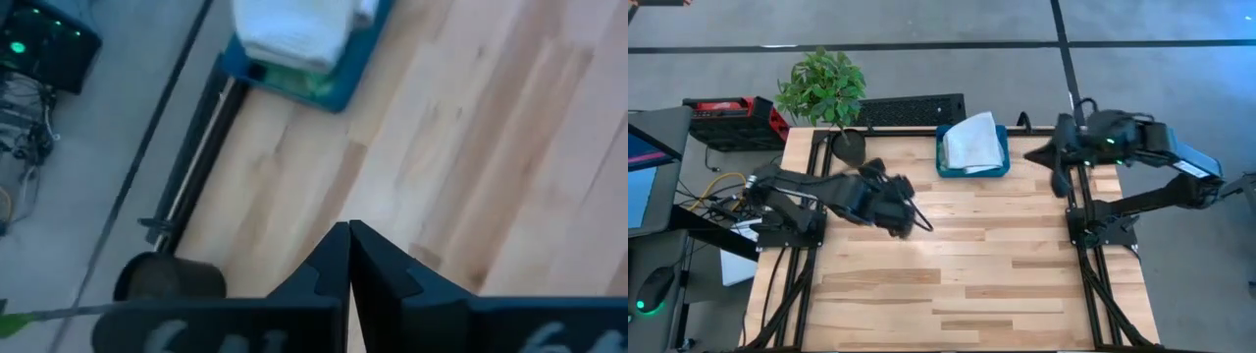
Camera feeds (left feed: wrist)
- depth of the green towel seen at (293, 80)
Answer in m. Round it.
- The depth is 0.44 m.
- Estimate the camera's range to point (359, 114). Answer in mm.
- It's 416 mm away.
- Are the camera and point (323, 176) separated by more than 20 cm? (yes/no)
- yes
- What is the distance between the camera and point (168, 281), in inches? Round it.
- I'd say 15 in.
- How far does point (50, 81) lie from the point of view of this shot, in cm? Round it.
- It's 220 cm away.
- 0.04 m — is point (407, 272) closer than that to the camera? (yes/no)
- no
